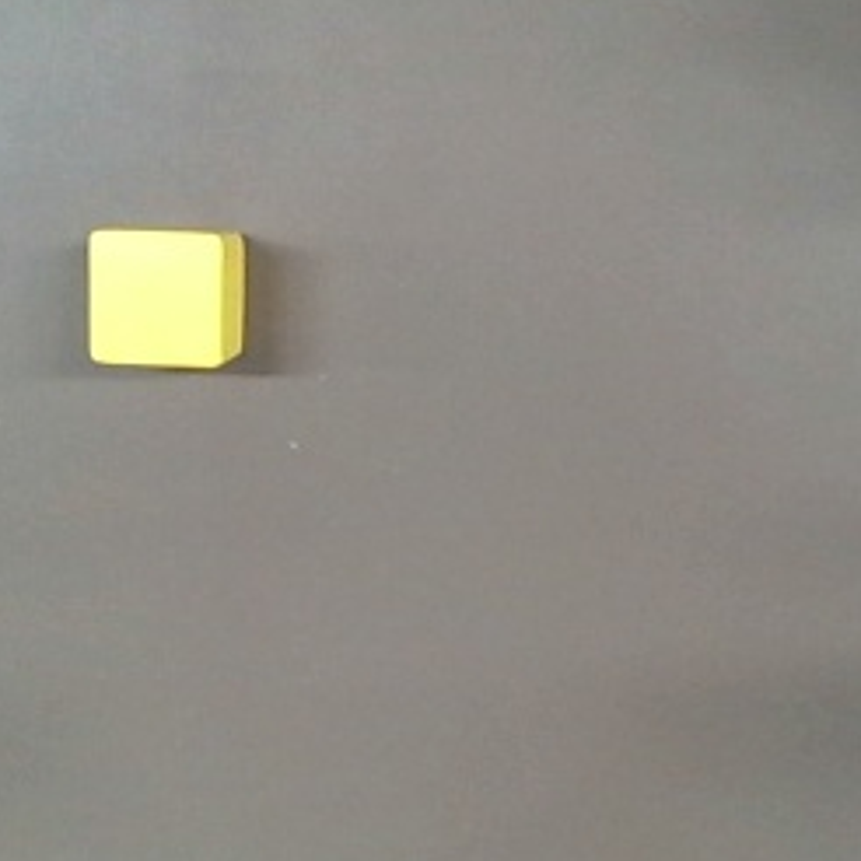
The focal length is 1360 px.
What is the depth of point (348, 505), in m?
0.561
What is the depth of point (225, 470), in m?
0.560
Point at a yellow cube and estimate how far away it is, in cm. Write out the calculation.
Pixel: (166, 281)
Edges: (166, 232), (166, 365)
Size in pixels = 365 - 232 = 133 px
Real size ≈ 4.9 cm
Depth = focal length · real size / size in pixels = 1360 · 4.9 / 133 = 50.1 cm
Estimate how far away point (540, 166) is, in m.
0.534
